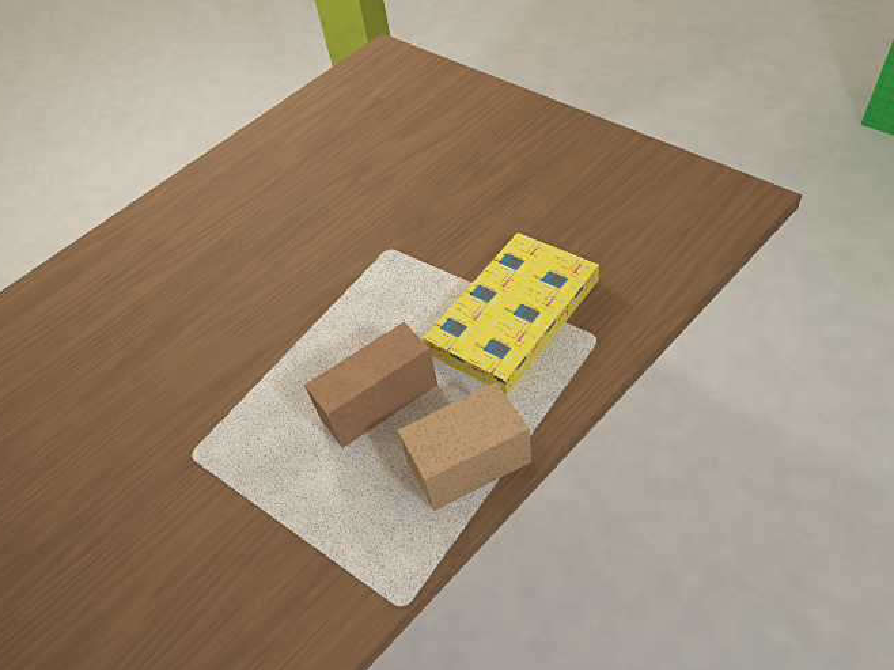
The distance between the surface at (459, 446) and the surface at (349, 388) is 15.3 cm.
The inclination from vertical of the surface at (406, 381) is 0 degrees.
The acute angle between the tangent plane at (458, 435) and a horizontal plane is 0 degrees.
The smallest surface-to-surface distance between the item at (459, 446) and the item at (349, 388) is 6.8 cm.
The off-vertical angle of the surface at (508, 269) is 90 degrees.
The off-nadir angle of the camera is 40 degrees.
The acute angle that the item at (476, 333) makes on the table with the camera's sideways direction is 54 degrees.
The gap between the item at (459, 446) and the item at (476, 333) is 3.2 cm.
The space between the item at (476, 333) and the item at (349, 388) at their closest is 1.8 cm.
